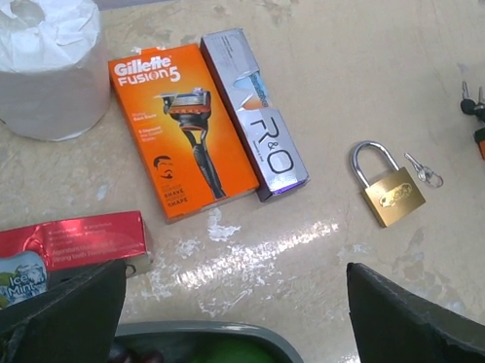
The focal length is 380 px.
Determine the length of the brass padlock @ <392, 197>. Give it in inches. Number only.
3.9
